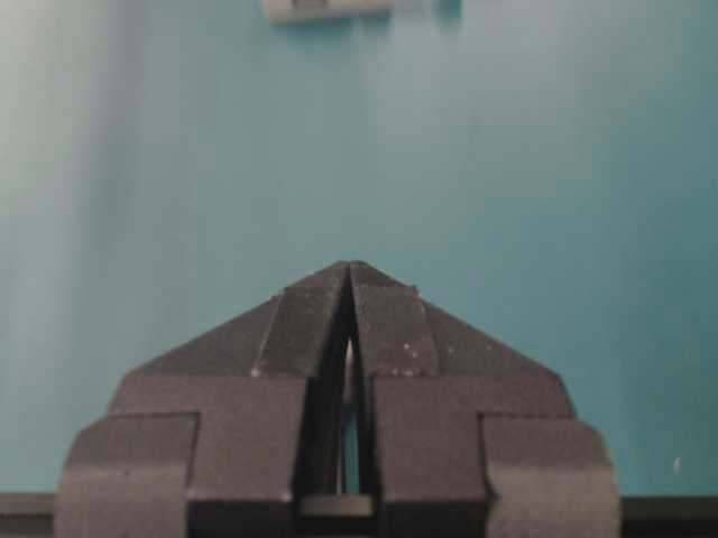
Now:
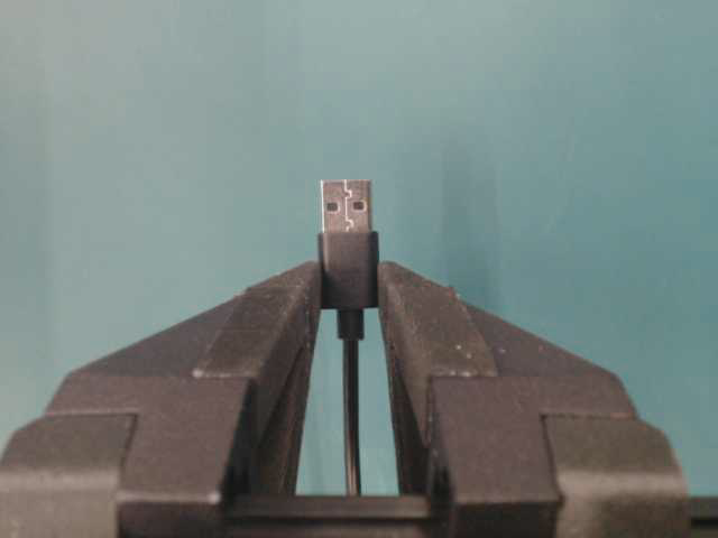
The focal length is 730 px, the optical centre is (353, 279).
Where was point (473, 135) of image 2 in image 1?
[378, 137]
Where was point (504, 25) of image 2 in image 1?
[391, 79]
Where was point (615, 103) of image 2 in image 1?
[466, 113]
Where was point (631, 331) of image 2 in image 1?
[496, 239]
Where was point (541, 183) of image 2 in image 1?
[424, 158]
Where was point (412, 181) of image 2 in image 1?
[342, 167]
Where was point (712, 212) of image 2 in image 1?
[540, 166]
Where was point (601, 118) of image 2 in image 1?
[458, 121]
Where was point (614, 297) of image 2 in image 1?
[482, 221]
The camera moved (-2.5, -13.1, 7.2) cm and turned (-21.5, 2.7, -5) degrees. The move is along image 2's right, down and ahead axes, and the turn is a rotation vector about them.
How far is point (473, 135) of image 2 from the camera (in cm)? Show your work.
Match in image 1: (378, 137)
Lens distortion: small
With the camera's turn undone = (378, 137) rotated by (21.5, -2.7, 5) degrees = (372, -184)
Disparity in y = -184 - 135 = -319 px
Pixels from centre = -184 - 279 = -463 px
Depth = (focal length * move down - pixels from centre * move ahead) / disparity = (730 * (-13.1) - (-463) * 7.2) / (-319) = (-9563 - (-3333.6)) / (-319) = -6229.4 / (-319) = 19.5 cm
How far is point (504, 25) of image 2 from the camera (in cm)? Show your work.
Match in image 1: (391, 79)
Lens distortion: small
With the camera's turn undone = (391, 79) rotated by (21.5, -2.7, 5) degrees = (395, -262)
Disparity in y = -262 - 25 = -287 px
Pixels from centre = -262 - 279 = -541 px
Depth = (focal length * move down - pixels from centre * move ahead) / disparity = (730 * (-13.1) - (-541) * 7.2) / (-287) = (-9563 - (-3895.2)) / (-287) = -5667.8 / (-287) = 19.7 cm
